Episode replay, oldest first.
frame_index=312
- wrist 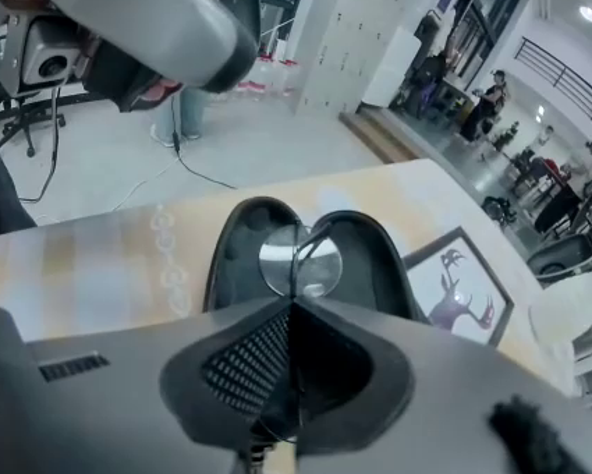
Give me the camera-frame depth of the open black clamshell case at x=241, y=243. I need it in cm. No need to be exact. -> 16 centimeters
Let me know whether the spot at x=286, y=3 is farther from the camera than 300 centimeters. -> Nope
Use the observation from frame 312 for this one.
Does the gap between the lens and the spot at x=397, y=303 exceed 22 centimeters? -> Nope
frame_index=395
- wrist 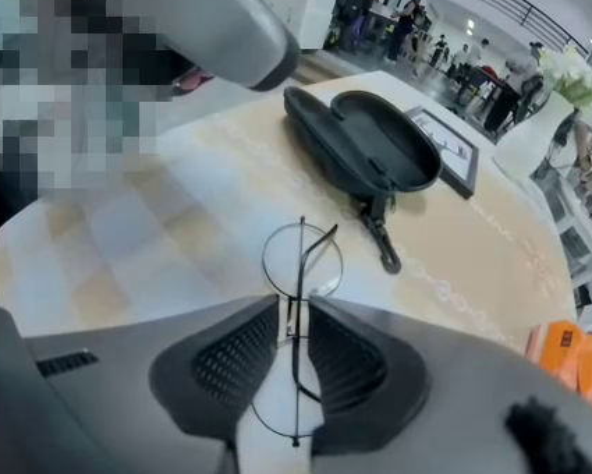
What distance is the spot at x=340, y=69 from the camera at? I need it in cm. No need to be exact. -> 203 centimeters
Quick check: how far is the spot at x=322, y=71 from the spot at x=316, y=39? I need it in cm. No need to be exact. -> 57 centimeters
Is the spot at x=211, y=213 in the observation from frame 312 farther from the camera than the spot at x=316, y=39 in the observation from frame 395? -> Nope
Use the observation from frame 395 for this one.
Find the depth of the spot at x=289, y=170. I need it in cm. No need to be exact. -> 17 centimeters
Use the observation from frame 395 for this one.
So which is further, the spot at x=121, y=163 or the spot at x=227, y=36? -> The spot at x=121, y=163
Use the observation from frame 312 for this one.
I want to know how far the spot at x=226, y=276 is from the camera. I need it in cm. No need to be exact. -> 14 centimeters
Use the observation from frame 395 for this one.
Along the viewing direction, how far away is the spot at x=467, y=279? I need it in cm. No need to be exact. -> 16 centimeters
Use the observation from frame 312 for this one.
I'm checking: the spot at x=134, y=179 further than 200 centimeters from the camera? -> Nope
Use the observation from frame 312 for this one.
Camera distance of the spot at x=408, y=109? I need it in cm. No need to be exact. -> 257 centimeters
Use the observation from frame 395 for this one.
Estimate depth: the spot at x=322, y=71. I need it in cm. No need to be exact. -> 201 centimeters
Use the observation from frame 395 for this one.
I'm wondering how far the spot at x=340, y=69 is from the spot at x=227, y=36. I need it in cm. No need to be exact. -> 288 centimeters
